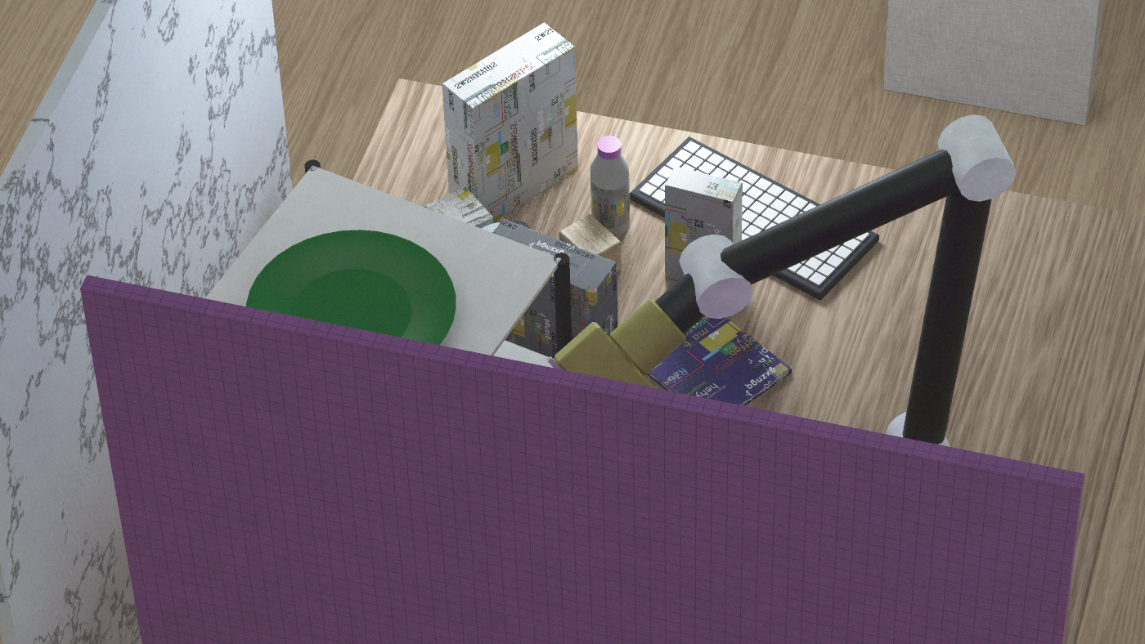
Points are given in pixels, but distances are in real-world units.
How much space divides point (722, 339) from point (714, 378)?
6.6 centimetres

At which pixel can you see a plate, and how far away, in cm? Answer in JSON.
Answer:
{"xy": [360, 285], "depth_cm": 421.8}

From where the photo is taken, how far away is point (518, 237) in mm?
4486

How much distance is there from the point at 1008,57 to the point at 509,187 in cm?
142.9

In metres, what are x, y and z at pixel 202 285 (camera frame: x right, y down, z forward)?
(-0.486, -0.048, 4.898)

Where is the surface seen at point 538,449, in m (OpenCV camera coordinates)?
(-0.036, 0.133, 3.910)

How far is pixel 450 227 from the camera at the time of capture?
14.047ft

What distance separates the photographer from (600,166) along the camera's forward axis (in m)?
4.693

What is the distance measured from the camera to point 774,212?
4.770 metres

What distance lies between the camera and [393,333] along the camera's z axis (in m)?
4.167

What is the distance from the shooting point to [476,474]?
3971 mm

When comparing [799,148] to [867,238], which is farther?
[799,148]

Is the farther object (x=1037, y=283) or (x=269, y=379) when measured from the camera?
(x=1037, y=283)

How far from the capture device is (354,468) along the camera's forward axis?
4023 mm

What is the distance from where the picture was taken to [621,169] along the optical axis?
4.697 metres

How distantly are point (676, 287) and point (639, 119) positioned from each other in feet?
6.258

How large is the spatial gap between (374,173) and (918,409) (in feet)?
2.970

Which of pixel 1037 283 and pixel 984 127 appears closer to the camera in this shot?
pixel 984 127
